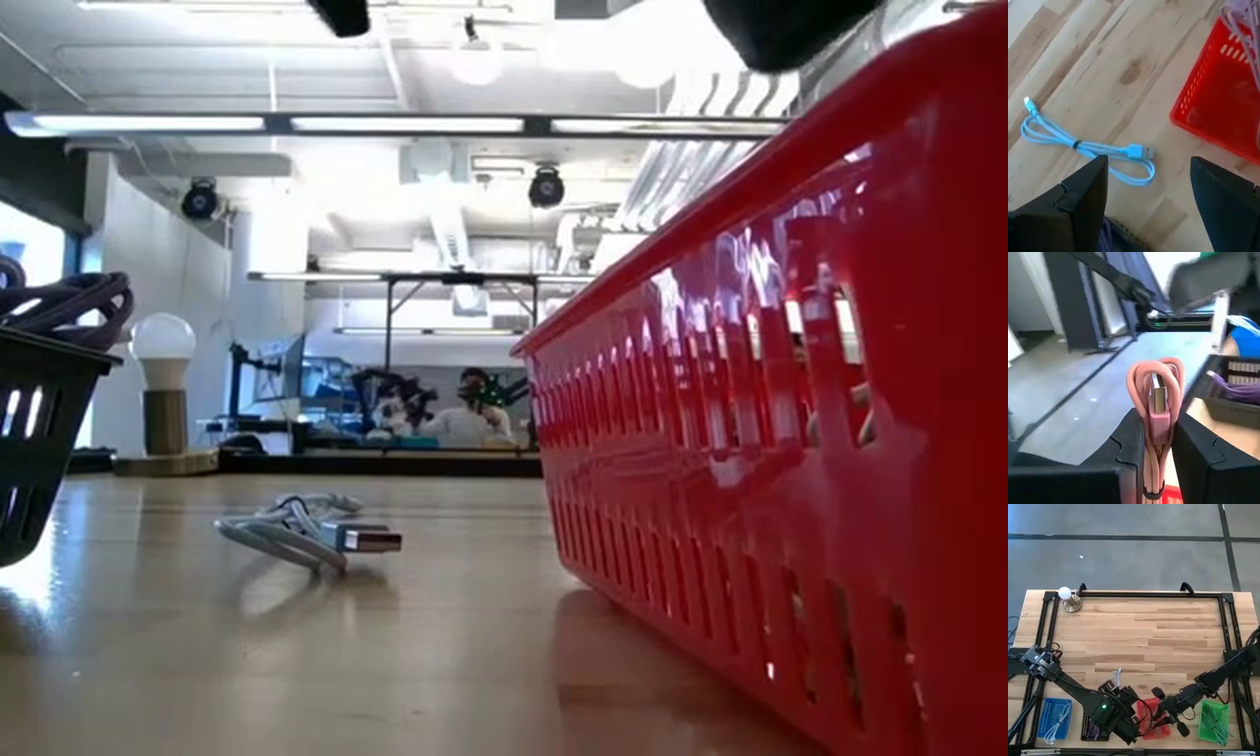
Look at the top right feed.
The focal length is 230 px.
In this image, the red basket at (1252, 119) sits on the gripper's right.
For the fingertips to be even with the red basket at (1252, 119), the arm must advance 0.144 metres.
